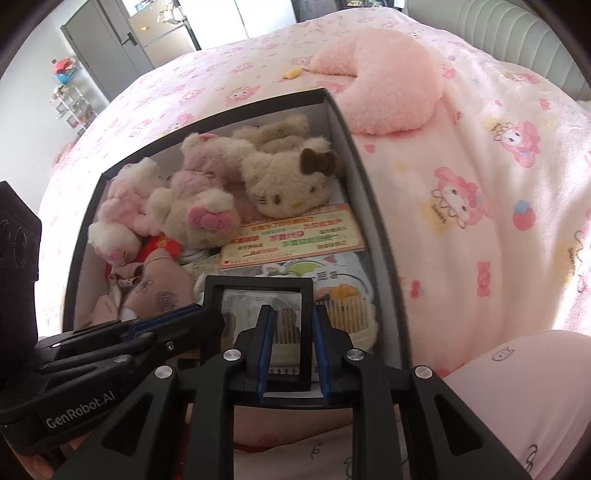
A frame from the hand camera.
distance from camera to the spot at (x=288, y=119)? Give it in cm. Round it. ~18 cm
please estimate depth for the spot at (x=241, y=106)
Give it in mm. ~177 mm
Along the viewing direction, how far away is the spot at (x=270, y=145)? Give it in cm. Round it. ~16 cm
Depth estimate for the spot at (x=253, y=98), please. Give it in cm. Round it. ~37 cm
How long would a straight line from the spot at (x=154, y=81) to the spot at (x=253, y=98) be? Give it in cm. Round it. ~79 cm
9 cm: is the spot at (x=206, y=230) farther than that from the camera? Yes
